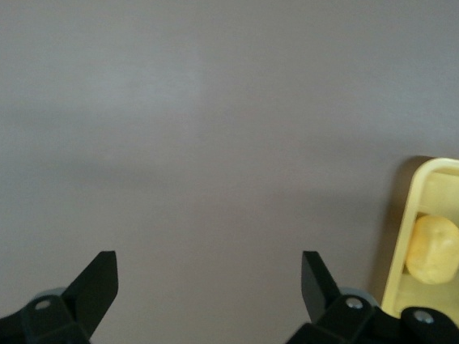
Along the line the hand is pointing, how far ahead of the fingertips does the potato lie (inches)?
9.5 in
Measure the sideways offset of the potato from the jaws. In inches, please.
right: 11.1 in
